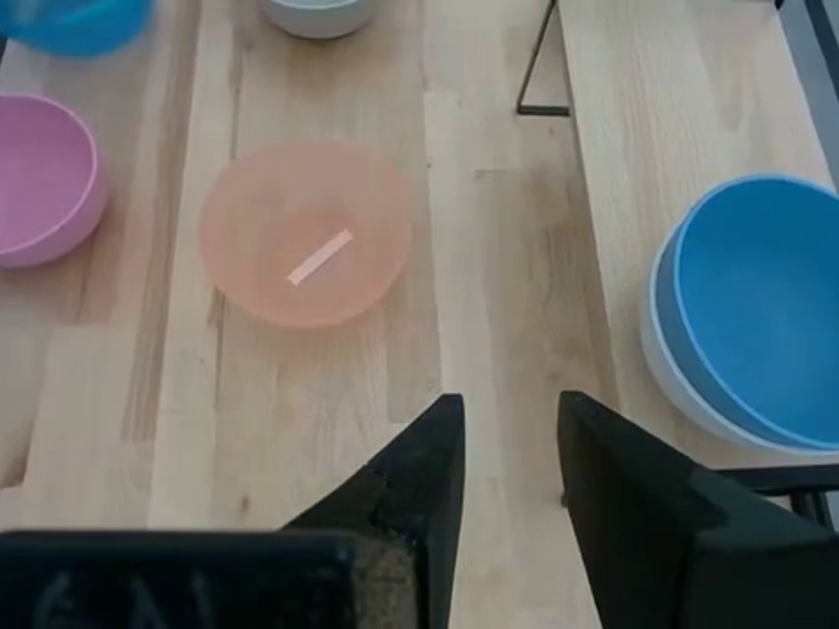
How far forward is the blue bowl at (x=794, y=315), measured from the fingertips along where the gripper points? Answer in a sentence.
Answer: Counting only the direction the gripper points, the blue bowl at (x=794, y=315) is ahead of the jaw tips by 227 mm.
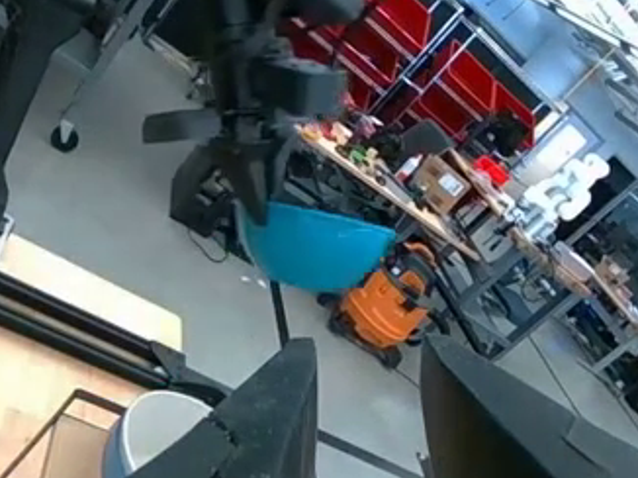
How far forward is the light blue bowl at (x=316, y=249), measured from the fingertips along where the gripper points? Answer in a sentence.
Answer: Counting only the direction the gripper points, the light blue bowl at (x=316, y=249) is ahead of the jaw tips by 409 mm.
